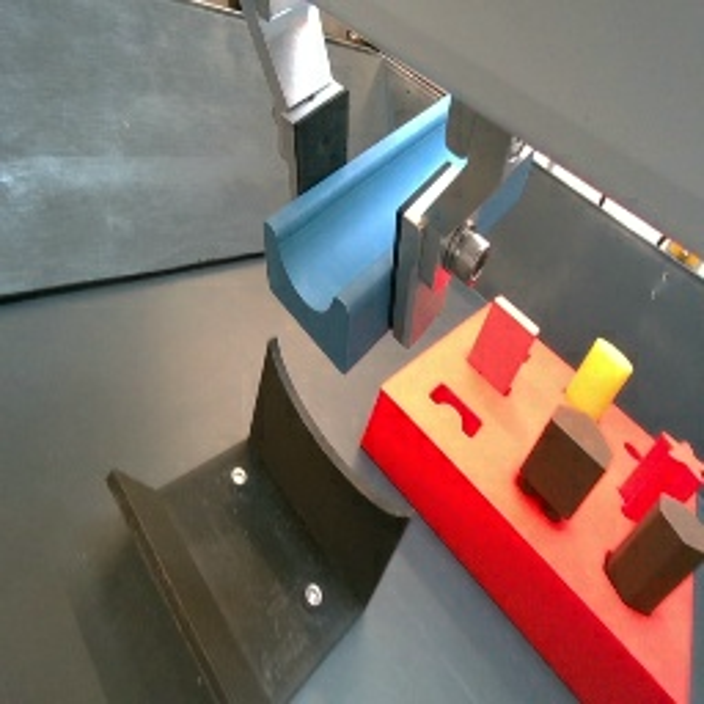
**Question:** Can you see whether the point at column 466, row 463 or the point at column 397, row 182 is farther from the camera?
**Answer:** The point at column 466, row 463

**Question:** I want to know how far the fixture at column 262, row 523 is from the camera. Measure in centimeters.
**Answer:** Roughly 27 cm

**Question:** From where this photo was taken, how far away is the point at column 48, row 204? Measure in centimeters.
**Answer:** Roughly 34 cm

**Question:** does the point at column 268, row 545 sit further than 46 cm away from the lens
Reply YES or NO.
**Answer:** NO

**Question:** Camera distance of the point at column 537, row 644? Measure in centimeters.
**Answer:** Roughly 29 cm

